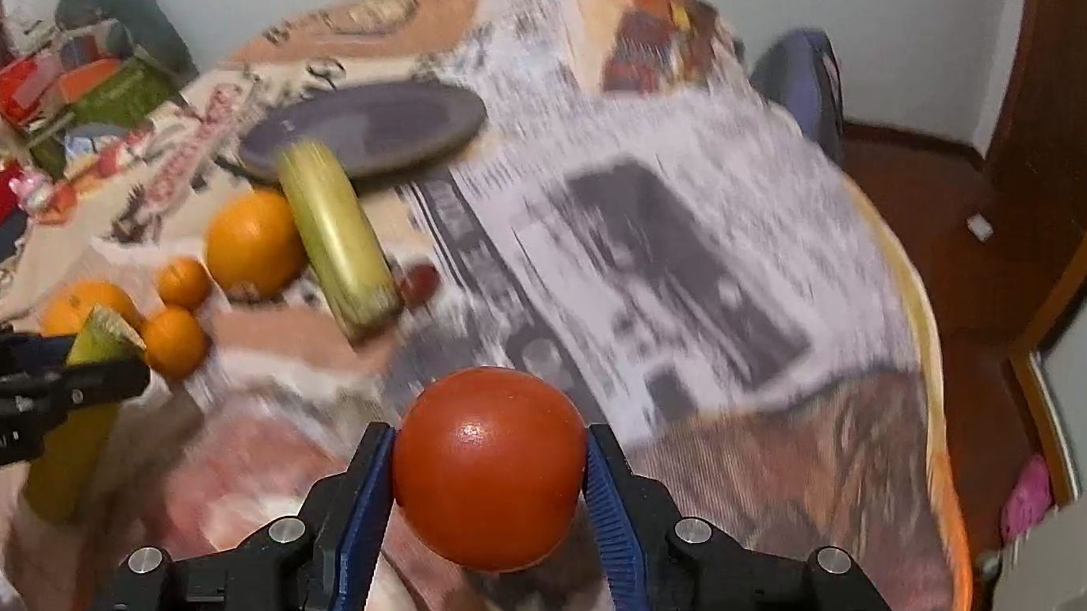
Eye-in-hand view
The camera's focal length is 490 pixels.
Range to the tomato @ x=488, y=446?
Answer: approx. 10.1 centimetres
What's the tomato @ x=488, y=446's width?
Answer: approx. 4.4 centimetres
